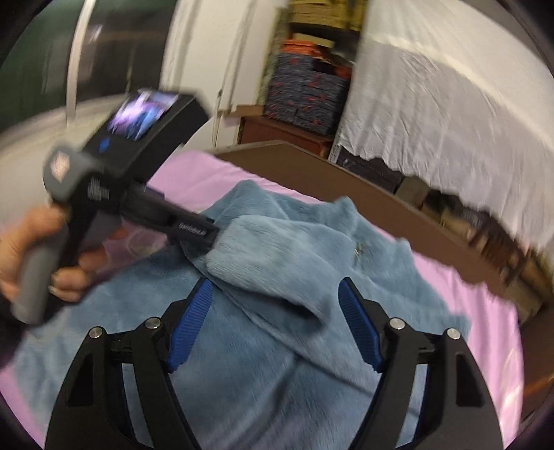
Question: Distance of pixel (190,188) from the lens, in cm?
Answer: Pixel (190,188) sits about 32.5 centimetres away.

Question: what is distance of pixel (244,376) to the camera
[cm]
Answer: About 12.9 centimetres.

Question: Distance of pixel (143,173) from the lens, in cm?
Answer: It's roughly 12.1 centimetres from the lens.

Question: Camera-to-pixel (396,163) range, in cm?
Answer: Somewhere near 88.0 centimetres.

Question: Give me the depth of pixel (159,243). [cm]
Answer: Pixel (159,243) sits about 21.9 centimetres away.

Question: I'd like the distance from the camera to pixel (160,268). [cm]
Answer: It's roughly 18.4 centimetres from the lens.

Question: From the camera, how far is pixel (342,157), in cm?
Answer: Depth: 115.7 centimetres.

